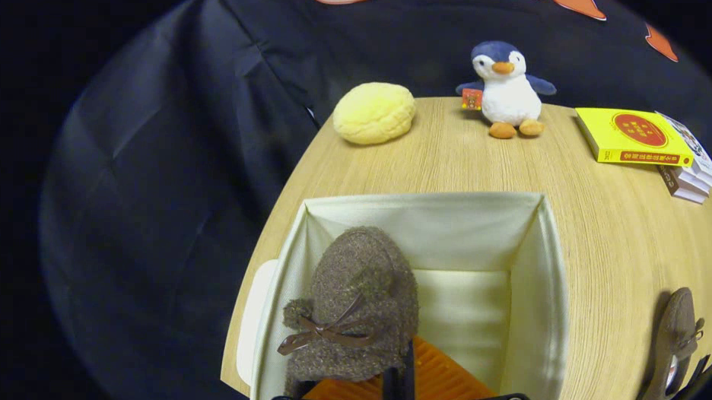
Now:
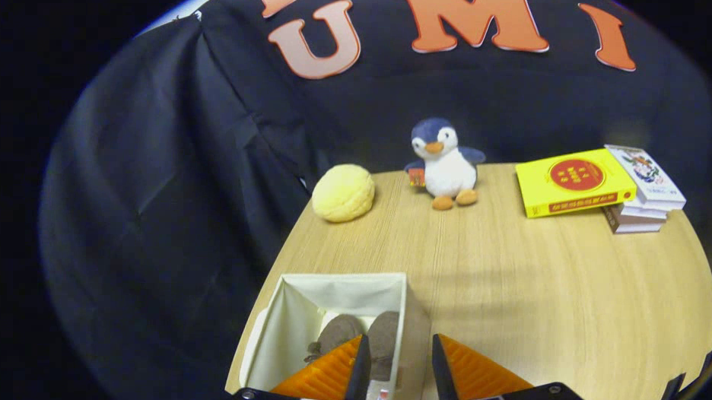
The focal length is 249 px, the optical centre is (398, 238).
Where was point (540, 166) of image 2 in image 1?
[602, 113]
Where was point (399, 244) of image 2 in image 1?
[455, 173]
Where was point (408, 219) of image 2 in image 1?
[460, 144]
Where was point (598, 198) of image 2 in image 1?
[663, 157]
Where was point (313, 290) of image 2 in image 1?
[358, 223]
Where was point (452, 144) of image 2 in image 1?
[521, 69]
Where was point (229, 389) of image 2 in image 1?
[226, 369]
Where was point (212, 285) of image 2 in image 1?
[199, 237]
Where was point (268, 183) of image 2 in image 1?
[270, 116]
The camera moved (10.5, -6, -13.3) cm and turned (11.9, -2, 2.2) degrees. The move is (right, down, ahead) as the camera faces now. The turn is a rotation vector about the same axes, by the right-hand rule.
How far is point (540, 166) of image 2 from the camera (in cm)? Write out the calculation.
Same point in image 1: (602, 113)
Lens distortion: too large to triangulate
Depth ≈ 52.7 cm
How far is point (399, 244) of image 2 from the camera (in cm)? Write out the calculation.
Same point in image 1: (455, 173)
Lens distortion: too large to triangulate
Depth ≈ 55.4 cm
